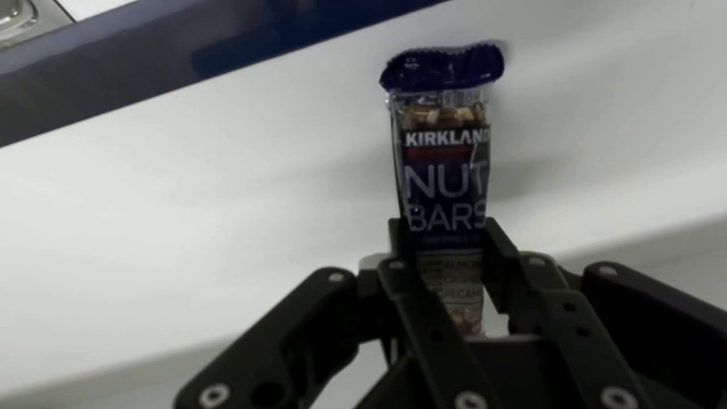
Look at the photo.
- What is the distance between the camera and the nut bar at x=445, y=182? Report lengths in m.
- about 0.144 meters
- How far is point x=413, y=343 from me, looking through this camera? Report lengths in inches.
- about 3.3 inches
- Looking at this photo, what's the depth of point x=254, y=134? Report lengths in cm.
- about 16.2 centimeters
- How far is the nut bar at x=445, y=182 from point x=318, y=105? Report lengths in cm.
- about 5.5 centimeters
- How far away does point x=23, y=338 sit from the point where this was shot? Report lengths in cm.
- about 28.5 centimeters
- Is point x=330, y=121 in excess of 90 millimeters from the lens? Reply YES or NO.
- YES
